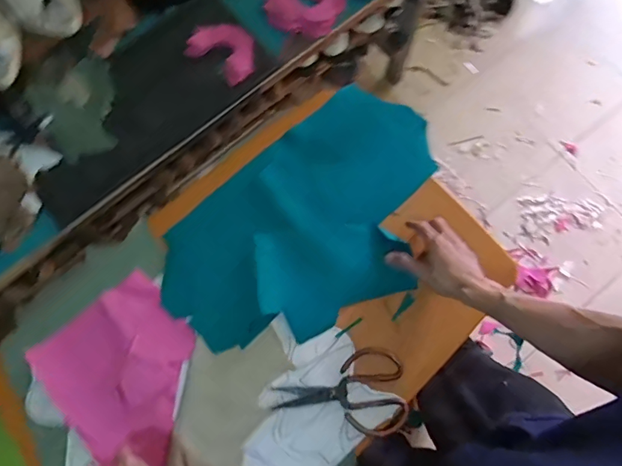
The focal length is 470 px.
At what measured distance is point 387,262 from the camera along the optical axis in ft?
2.377

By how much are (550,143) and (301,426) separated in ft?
4.394

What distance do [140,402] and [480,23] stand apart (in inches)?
66.93

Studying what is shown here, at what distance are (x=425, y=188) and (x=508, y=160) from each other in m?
0.919

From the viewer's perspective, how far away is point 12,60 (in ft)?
2.153

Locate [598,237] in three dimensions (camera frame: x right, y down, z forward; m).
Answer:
(0.917, 0.015, 1.475)

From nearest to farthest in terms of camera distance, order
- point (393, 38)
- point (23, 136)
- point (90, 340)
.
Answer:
point (90, 340)
point (23, 136)
point (393, 38)

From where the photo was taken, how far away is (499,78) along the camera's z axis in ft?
5.266

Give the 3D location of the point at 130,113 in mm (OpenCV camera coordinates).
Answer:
(-490, -323, 1267)

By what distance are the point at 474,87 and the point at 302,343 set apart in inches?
51.21

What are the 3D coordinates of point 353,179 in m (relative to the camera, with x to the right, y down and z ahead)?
(0.071, -0.088, 0.772)

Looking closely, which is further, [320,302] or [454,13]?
[454,13]

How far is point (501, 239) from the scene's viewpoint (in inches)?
59.22

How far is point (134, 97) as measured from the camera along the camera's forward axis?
4.062ft

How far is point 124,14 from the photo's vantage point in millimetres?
936

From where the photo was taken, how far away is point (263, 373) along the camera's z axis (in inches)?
27.43

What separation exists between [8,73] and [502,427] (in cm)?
81.6

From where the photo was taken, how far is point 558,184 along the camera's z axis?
1.530 meters

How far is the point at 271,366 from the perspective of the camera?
27.49 inches

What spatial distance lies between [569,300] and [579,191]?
0.362m

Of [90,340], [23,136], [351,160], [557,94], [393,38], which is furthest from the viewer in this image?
[557,94]

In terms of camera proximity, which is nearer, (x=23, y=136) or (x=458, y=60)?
(x=23, y=136)

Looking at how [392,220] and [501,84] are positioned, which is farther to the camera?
[501,84]
